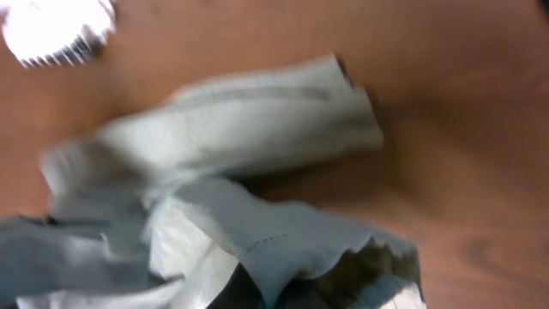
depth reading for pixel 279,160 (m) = 0.419
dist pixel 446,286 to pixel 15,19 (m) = 0.973
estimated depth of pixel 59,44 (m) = 0.577
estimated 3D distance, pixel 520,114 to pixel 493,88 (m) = 0.044
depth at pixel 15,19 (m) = 0.636
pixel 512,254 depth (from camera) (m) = 0.317
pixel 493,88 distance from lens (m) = 0.360
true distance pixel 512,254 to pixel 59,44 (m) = 0.841
